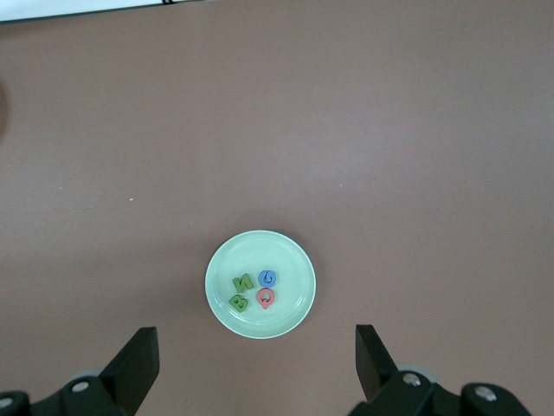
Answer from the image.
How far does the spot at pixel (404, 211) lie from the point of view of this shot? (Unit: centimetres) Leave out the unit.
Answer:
61.2
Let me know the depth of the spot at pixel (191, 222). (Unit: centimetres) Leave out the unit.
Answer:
61.8
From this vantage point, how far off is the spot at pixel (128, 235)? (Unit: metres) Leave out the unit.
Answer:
0.620
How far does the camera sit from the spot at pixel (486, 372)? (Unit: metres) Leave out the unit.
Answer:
0.629
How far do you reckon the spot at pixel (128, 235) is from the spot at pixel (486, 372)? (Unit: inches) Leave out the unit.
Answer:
28.5
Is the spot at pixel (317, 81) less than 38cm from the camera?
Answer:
no
